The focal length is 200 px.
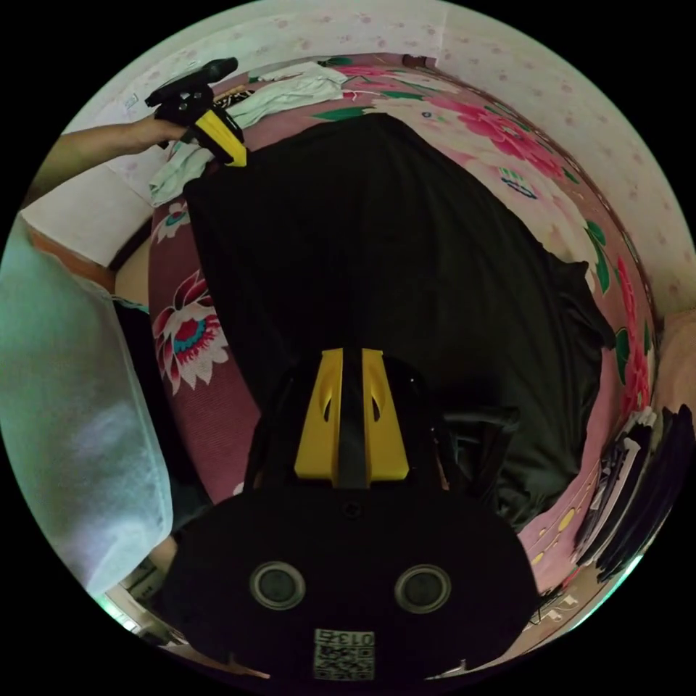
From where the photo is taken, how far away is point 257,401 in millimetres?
176

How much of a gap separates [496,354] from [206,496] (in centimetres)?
36.6

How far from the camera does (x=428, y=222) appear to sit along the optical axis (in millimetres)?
192

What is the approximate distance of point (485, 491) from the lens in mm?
153

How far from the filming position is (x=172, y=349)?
186mm

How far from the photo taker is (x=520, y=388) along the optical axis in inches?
6.63

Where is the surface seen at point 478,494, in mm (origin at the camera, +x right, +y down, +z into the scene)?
(133, 146, 152)

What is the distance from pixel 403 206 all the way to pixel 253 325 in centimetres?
21.2

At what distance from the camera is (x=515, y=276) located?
0.604 ft

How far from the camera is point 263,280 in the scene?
0.614ft

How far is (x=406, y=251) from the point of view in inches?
7.36

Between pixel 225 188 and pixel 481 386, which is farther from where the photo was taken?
pixel 225 188

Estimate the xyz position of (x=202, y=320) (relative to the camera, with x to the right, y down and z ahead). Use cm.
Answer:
(-16.2, -3.6, 18.7)

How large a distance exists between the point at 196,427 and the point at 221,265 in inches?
7.20

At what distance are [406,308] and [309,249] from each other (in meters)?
0.113

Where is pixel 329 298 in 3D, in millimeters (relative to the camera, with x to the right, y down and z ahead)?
(-19, -50, 183)

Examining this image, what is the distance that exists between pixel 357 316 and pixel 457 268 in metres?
0.120

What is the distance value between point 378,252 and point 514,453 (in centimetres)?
25.8

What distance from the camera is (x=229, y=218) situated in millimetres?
199
